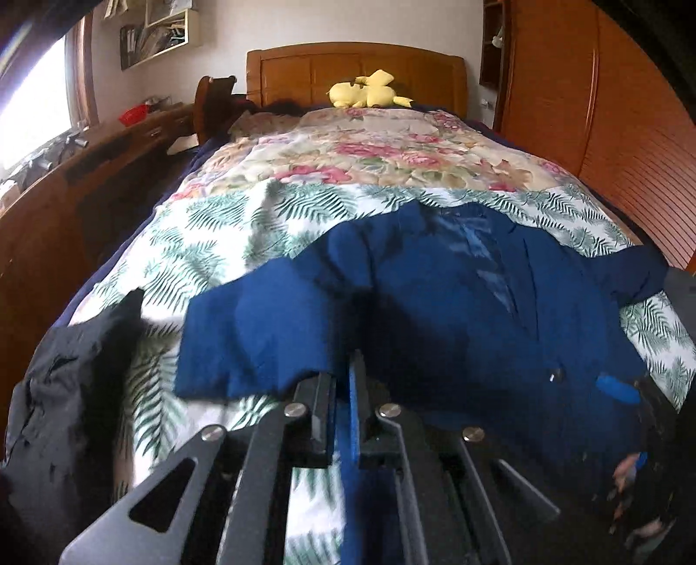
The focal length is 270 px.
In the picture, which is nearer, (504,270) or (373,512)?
(373,512)

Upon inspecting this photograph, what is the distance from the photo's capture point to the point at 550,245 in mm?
359

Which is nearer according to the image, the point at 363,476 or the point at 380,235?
the point at 363,476

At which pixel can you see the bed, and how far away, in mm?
(209,234), 395 mm

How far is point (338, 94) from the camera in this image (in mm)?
1208

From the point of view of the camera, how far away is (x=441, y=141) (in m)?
0.924

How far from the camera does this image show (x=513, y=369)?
211mm

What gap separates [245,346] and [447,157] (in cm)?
83.7

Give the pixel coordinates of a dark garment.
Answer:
(65,383)

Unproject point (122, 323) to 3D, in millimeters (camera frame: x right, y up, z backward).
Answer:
(-234, -36, -205)

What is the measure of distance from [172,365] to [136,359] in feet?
0.150

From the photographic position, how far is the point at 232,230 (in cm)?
39.4

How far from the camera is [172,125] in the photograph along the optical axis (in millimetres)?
1118

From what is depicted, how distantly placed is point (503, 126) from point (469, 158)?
34.65 inches

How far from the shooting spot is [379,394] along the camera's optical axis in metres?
0.087

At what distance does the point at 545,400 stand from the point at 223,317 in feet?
1.036

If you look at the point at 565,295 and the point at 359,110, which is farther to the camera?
the point at 359,110

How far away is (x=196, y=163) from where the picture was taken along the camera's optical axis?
752 millimetres

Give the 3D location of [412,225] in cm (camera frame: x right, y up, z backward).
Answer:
(10.5, 9.9, -39.9)
